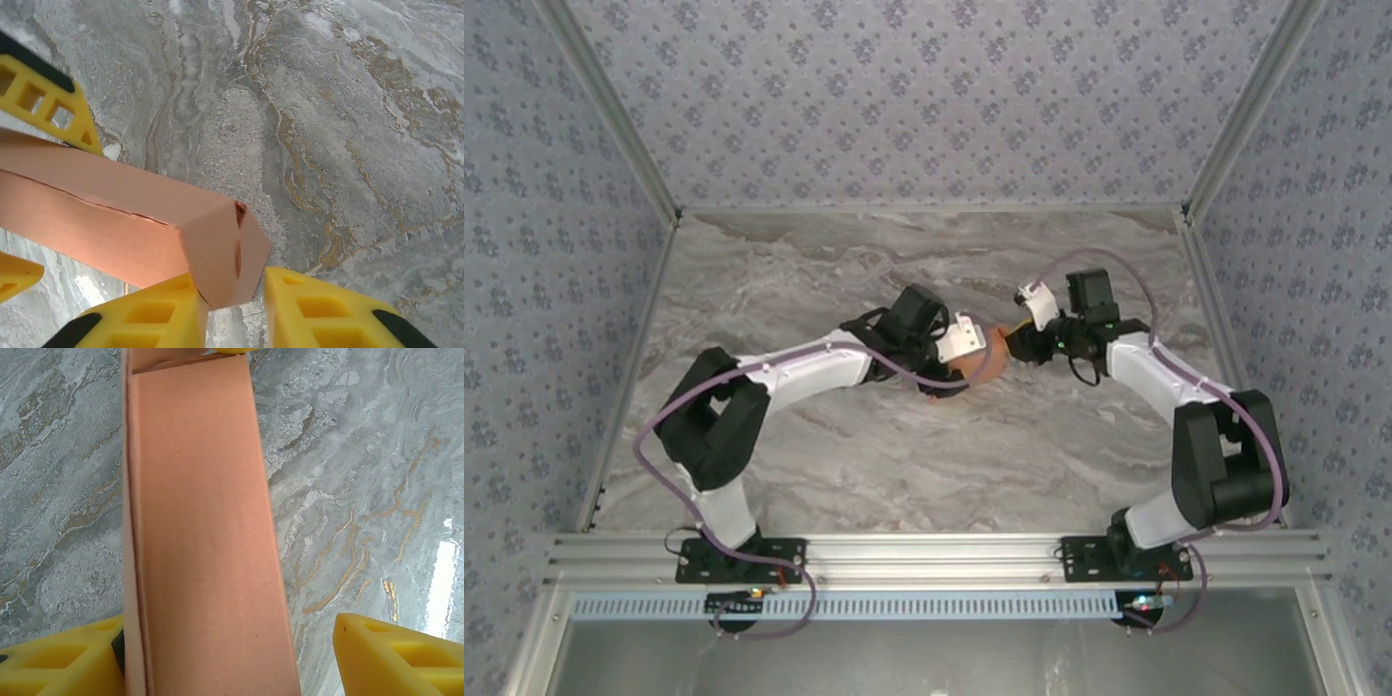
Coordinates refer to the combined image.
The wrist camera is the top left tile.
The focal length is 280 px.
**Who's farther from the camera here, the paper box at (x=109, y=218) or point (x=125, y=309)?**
the paper box at (x=109, y=218)

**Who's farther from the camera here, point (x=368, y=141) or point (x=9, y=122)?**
point (x=9, y=122)

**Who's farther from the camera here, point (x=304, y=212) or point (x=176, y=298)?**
point (x=304, y=212)

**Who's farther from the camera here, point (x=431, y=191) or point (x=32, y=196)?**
point (x=431, y=191)

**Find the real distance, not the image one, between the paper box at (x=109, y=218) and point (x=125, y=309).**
3.3cm

